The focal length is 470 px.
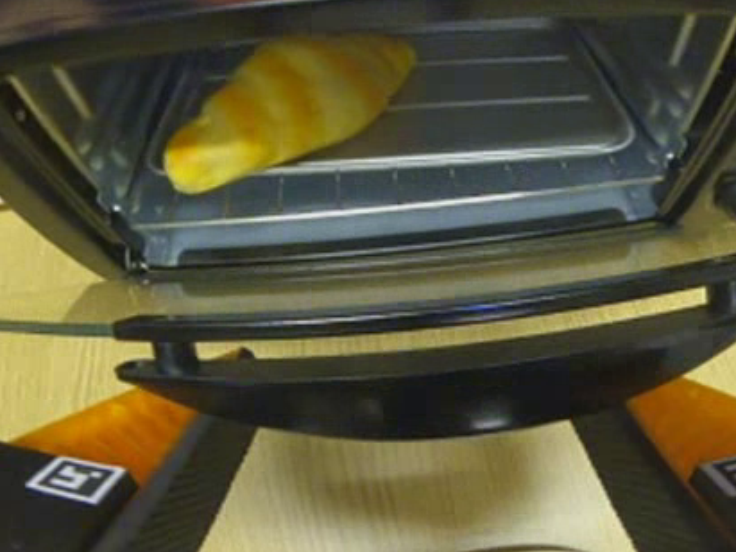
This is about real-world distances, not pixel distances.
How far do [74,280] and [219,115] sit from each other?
15.4 cm

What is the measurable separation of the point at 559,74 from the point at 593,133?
0.173 feet

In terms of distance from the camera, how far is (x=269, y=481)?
211 millimetres

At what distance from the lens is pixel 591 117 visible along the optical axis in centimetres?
23.1

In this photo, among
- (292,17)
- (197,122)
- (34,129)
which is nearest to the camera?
(292,17)

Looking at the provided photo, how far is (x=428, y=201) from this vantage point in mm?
228

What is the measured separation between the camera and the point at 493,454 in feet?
0.714

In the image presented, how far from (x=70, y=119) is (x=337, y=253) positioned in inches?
5.79

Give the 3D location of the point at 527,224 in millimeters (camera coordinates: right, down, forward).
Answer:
(84, -25, 232)

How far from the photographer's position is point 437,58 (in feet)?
0.867

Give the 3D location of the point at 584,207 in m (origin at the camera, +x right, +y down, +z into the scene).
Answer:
(0.120, -0.035, 0.229)

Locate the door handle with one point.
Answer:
(448, 380)

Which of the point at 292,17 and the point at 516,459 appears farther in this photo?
the point at 516,459

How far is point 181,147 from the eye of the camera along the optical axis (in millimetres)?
192

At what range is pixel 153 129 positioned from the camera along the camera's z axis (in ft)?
0.737

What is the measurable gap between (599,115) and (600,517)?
229 millimetres

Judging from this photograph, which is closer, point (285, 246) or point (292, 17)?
point (292, 17)

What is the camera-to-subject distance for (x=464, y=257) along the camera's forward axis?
0.758ft
